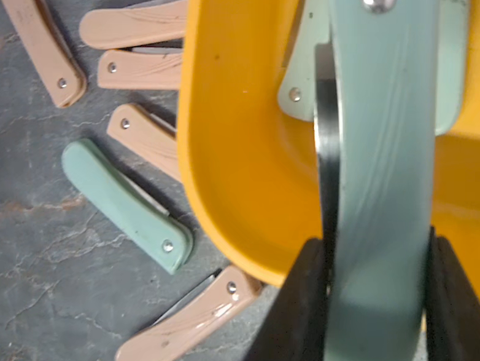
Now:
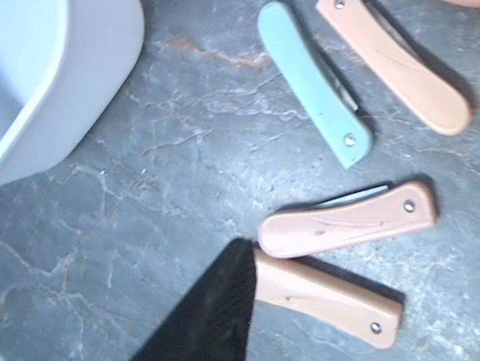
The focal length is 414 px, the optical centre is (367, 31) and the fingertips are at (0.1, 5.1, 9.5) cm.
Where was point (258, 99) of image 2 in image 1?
[90, 236]
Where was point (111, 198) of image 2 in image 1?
out of view
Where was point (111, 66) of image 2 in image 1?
out of view
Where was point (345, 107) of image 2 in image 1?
[157, 217]
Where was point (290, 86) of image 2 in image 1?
[106, 215]
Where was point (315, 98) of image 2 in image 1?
[128, 219]
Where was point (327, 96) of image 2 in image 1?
[138, 212]
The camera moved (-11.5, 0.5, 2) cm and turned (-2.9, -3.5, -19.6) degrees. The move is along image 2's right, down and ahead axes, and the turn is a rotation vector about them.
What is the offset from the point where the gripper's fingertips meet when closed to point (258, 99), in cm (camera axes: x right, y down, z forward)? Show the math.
Match in image 1: (90, 236)
Lens distortion: small
With the camera's turn undone = (90, 236) rotated by (2.9, 3.5, 19.6) degrees = (84, 110)
Disparity in x = 84 − 258 = -174 px
Pixels from centre = 84 − 367 = -283 px
Depth = (focal length × move right − pixels from centre × move ahead) ÷ disparity = (414 × (-11.5) − (-283) × 2) ÷ (-174) = (-4761 − (-566)) ÷ (-174) = -4195 ÷ (-174) = 24.1 cm
Right of the camera ≈ -6.3 cm
Down from the camera ≈ 3.7 cm
Offset = (right, down, depth) − fingertips = (-6.3, 3.7, 24.1) − (0.1, 5.1, 9.5) = (-6.4, -1.4, 14.6) cm
Between the fingers? no
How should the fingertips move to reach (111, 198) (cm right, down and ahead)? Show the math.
Match in image 1: out of view, so can't triangulate
Depth by eye ≈ 26.9 cm
Right of the camera ≈ -16.7 cm
Down from the camera ≈ 10.2 cm
Offset = (right, down, depth) − fingertips = (-16.7, 10.2, 26.9) − (0.1, 5.1, 9.5) = (-16.8, 5.1, 17.4) cm
Between the fingers? no
